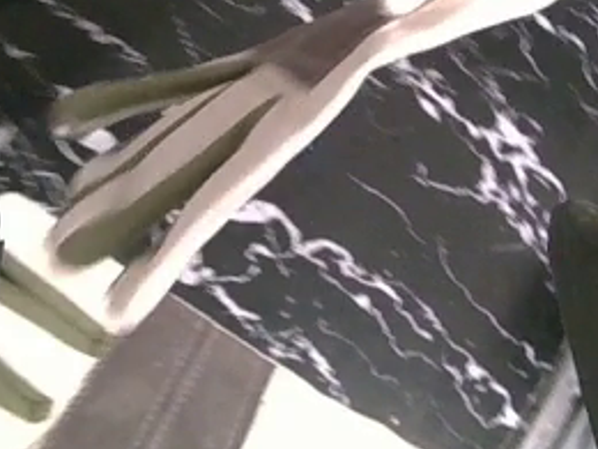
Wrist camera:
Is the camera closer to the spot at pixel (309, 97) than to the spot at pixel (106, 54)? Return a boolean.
true
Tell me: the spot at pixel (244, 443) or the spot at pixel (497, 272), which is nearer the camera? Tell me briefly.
Going with the spot at pixel (244, 443).
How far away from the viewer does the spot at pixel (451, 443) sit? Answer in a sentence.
I'd estimate 466 mm.
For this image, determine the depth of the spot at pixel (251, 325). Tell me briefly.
Depth: 448 mm.
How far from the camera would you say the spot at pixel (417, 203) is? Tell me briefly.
501 mm.
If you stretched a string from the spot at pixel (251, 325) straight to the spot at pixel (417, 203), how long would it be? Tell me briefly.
119 mm or so.
